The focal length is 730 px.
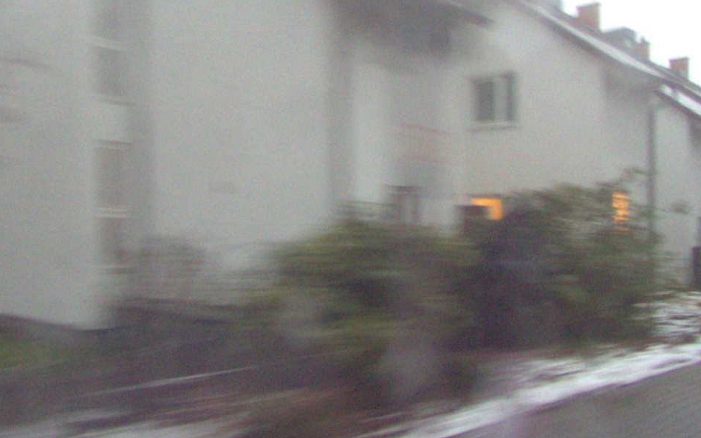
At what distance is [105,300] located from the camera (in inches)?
453

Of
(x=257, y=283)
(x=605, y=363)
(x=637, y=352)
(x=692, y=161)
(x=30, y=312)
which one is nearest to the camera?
(x=257, y=283)

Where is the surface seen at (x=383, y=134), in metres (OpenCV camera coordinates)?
(0.41, -1.14, 10.63)

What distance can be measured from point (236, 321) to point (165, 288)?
417cm

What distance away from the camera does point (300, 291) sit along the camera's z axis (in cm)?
625

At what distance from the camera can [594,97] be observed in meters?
17.4

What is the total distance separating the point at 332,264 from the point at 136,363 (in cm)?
509

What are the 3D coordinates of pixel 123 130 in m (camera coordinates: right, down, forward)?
(-3.81, -1.44, 11.93)

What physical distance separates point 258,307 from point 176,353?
4.64 metres

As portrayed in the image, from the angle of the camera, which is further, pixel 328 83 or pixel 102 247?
pixel 102 247

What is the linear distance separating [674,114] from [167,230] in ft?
53.1

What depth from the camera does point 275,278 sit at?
6.51 metres

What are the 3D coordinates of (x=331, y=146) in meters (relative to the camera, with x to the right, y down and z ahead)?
(-0.28, -0.91, 9.77)

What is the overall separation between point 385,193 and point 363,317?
4.74 metres

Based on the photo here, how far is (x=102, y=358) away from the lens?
10.5 metres

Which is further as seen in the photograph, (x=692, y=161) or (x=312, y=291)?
(x=692, y=161)

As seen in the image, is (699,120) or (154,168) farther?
(699,120)

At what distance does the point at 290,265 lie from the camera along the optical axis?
6.58 m

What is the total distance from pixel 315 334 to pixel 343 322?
0.35 m

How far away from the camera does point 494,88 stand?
746 inches

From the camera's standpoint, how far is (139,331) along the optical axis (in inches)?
382

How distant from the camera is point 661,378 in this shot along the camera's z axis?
806 centimetres

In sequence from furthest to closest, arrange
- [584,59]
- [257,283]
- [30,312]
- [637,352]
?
[584,59] → [30,312] → [637,352] → [257,283]
